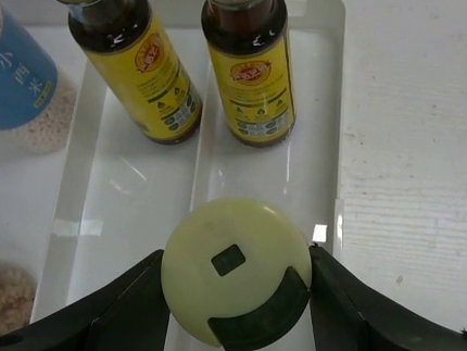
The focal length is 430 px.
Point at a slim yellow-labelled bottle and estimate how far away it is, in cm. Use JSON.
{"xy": [115, 26], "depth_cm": 17.6}
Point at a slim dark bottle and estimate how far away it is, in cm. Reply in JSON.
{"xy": [243, 14], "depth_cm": 16.1}
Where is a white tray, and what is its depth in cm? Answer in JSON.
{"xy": [76, 213], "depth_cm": 27.5}
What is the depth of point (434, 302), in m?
0.247
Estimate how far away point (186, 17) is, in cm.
29.7
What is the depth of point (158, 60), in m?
0.203
